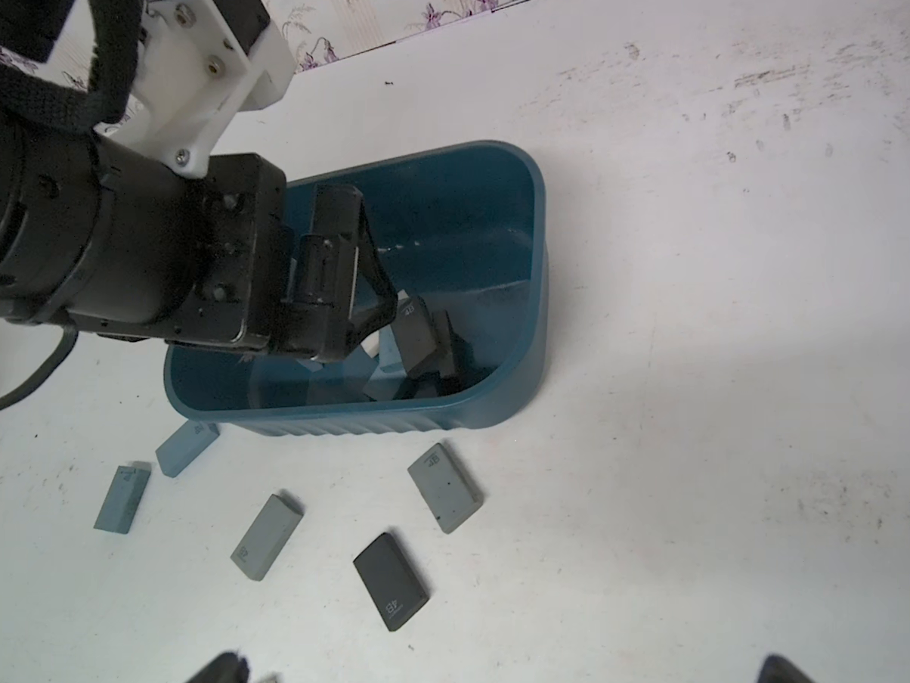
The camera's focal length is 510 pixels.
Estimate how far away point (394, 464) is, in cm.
32.2
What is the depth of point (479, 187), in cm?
33.3
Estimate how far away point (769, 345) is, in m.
0.28
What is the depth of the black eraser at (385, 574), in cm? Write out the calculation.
Real size ≈ 4.5 cm
Edge pixels: (368, 545), (410, 616)
Size in pixels = √((410 − 368)² + (616 − 545)²) = 82 px
Distance from the camera = focal length × real size ÷ size in pixels = 510 × 4.5 ÷ 82 = 28.0 cm
